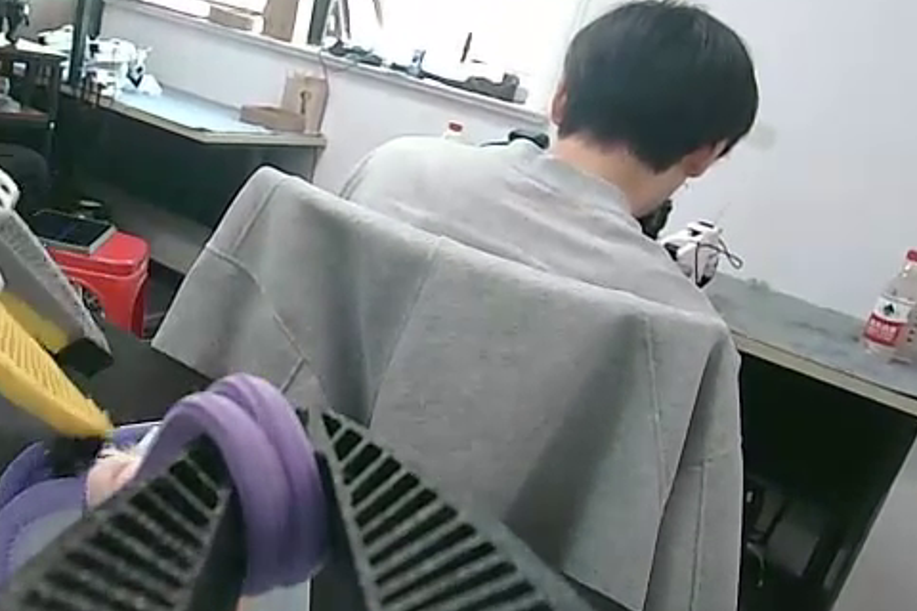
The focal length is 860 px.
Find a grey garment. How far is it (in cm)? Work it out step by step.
Pixel: (568, 405)
Edge pixels: (226, 218), (740, 499)
Apparent size = sqrt((740 - 226)^2 + (499 - 218)^2) = 586 px
Actual size: about 57.7 cm
Depth = focal length * actual size / apparent size = 860 * 57.7 / 586 = 84.7 cm
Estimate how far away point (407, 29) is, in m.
2.452
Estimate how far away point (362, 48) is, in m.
2.519
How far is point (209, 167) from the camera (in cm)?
255.9
